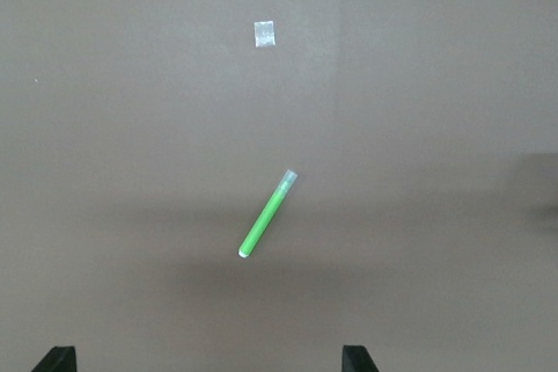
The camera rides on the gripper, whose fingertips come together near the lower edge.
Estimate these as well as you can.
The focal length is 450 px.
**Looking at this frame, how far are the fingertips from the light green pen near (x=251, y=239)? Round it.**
43 cm.

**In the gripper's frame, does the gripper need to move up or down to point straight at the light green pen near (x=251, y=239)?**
Down.

